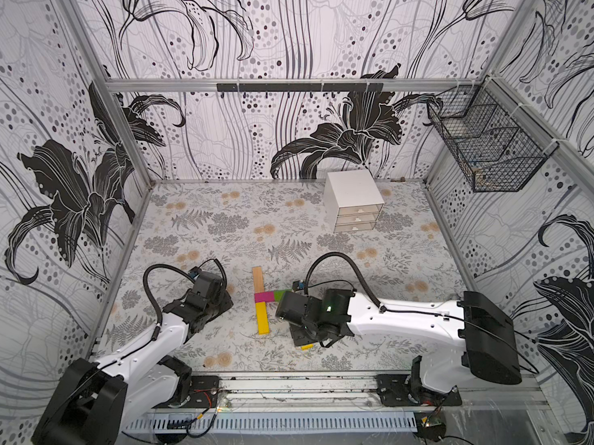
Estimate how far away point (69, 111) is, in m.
0.80
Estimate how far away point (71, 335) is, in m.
0.83
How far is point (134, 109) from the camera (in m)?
1.02
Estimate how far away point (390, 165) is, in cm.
122.2
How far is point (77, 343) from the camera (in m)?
0.85
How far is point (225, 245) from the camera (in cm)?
104.6
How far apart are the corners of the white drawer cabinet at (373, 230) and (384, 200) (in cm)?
14.3
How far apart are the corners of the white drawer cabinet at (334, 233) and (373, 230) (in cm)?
14.9
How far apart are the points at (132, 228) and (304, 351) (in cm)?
78.1
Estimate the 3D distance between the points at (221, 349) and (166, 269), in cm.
27.6
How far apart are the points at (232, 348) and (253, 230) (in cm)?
40.4
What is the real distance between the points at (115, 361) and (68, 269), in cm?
47.3
